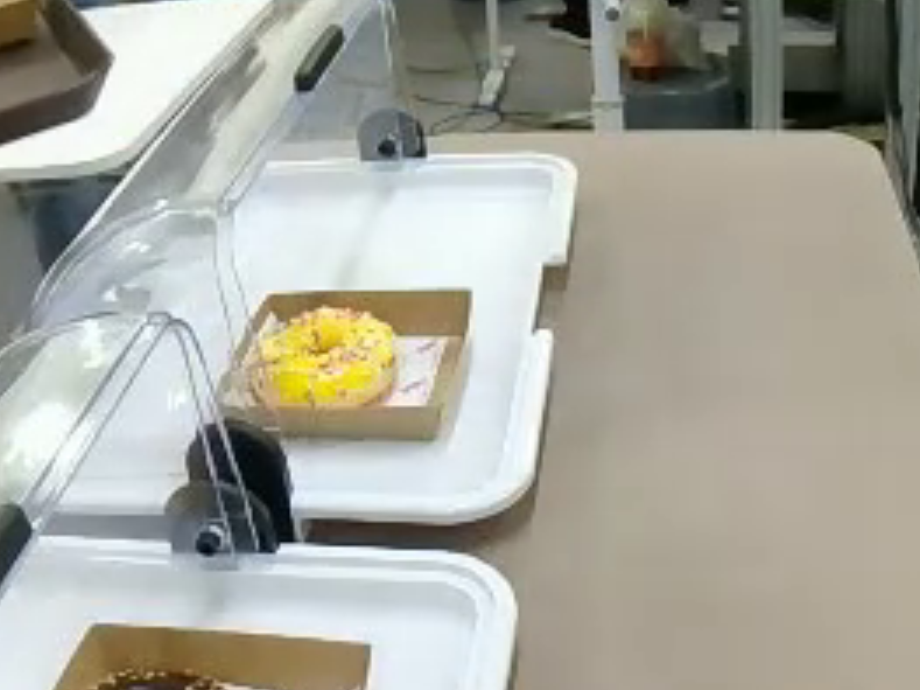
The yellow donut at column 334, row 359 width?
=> roughly 8.4 centimeters
